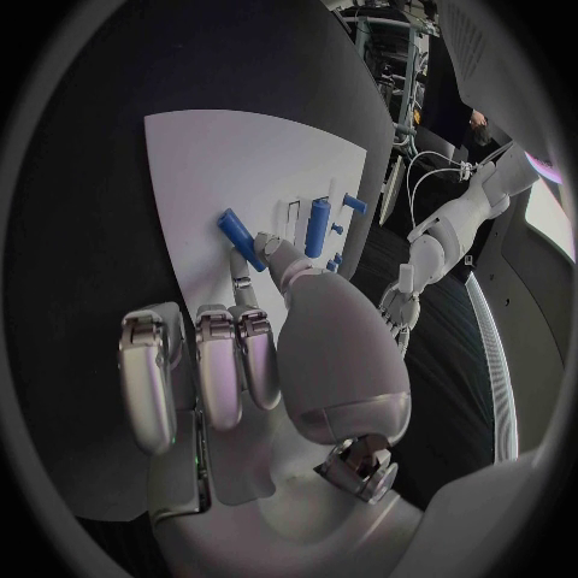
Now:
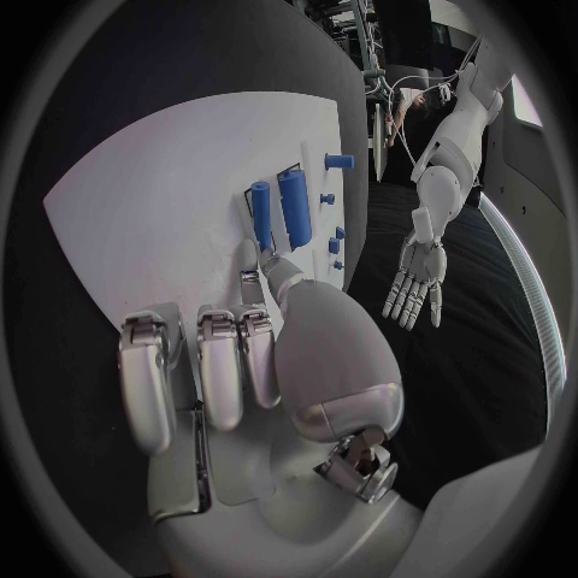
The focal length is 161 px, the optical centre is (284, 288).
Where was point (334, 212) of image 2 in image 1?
[338, 241]
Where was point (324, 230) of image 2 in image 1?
[327, 252]
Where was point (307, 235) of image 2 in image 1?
[318, 252]
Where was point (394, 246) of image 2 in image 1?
[379, 288]
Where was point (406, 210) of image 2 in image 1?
[397, 260]
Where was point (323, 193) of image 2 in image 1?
[335, 223]
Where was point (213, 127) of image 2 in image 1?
[282, 144]
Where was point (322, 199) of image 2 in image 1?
[333, 227]
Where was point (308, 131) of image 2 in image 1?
[339, 171]
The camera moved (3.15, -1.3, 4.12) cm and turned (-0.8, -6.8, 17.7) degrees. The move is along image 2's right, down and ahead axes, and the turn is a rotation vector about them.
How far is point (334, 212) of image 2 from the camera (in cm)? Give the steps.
In image 1: (338, 241)
Lens distortion: too large to triangulate
Depth by eye ≈ 28.7 cm
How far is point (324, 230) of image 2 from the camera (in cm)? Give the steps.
In image 1: (327, 252)
Lens distortion: too large to triangulate
Depth by eye ≈ 26.3 cm
